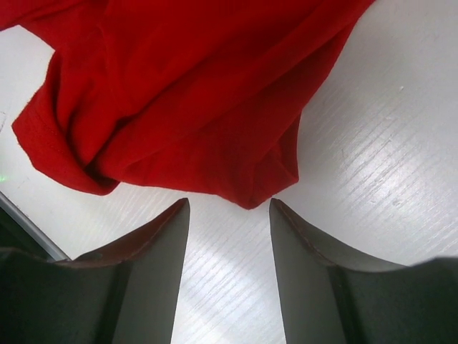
measured fingertip distance to the cloth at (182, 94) (cm)	6.2
